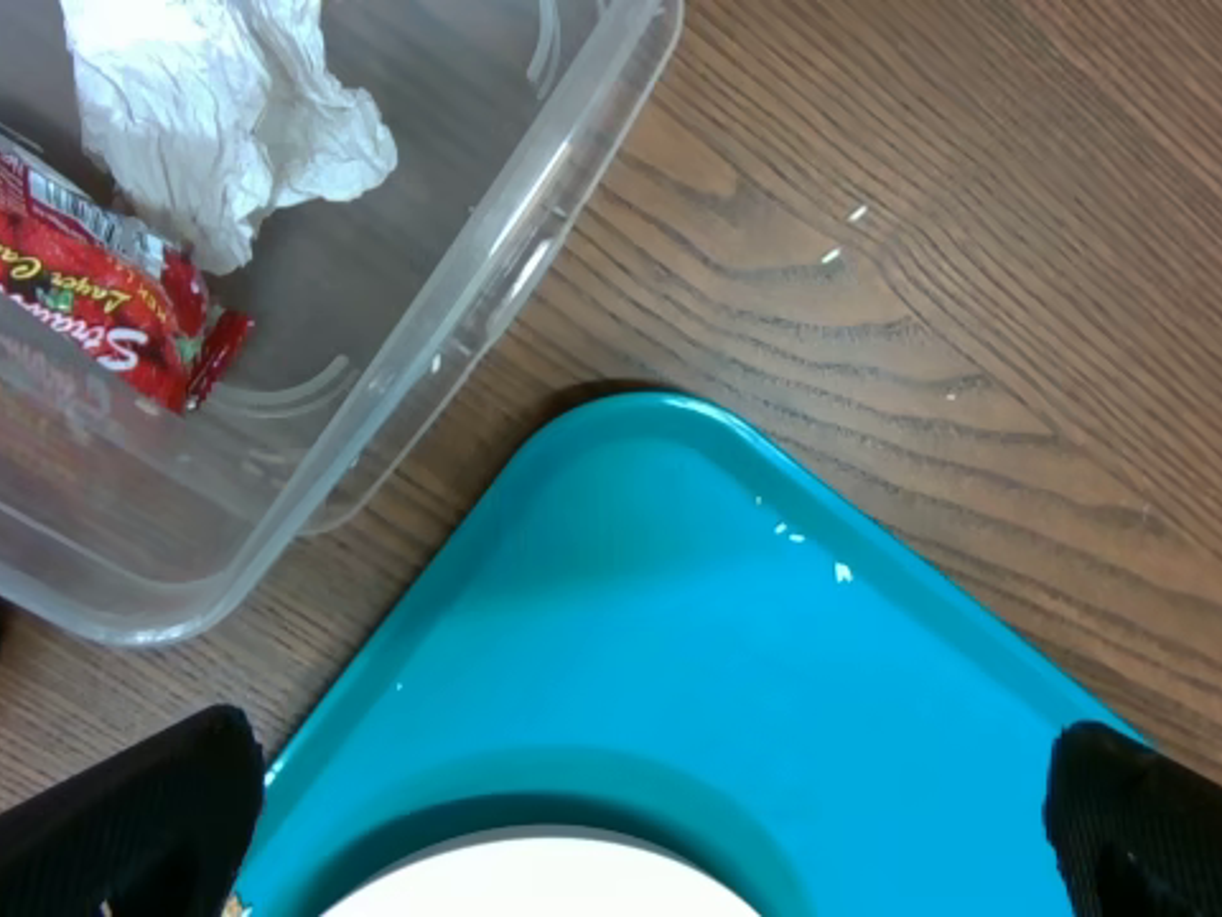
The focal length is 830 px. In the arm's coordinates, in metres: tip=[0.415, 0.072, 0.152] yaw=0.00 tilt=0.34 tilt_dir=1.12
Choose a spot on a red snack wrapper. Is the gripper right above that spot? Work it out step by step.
Red snack wrapper: pixel (75, 258)
Going straight down, the gripper lands at: (574, 498)
Error right in the picture: about -0.117 m
Error up in the picture: about 0.066 m
Picture right, in the arm's axes = (cos(yaw), sin(yaw)) = (cos(0.00), sin(0.00)) = (1.000, 0.000)
Picture up, in the arm's axes = (-sin(yaw), cos(yaw)) = (0.000, 1.000)
Move = error right * picture right + error up * picture up = -0.117 * (1.000, 0.000) + 0.066 * (0.000, 1.000) = (-0.117, 0.066) m
New position = tip + move = (0.415, 0.072) + (-0.117, 0.066) = (0.298, 0.138) m
Distance to move = sqrt((-0.117)^2 + 0.066^2) = 0.134 m
Lined up (within 0.02 m)? 0.134 >= 0.02, so no
